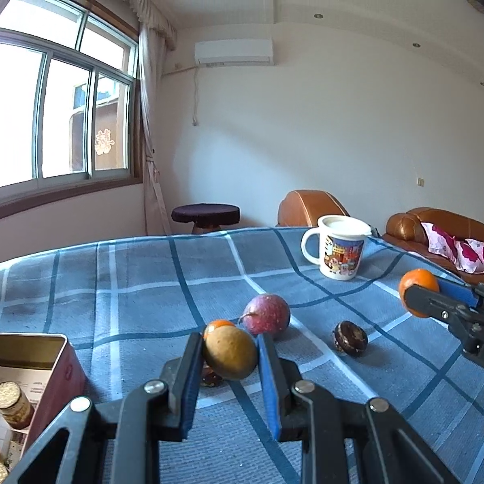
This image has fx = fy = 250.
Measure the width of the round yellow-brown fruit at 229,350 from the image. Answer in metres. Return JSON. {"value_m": 0.026}
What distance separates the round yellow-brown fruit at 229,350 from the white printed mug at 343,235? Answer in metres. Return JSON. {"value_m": 0.336}
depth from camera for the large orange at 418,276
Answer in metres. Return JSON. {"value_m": 0.147}
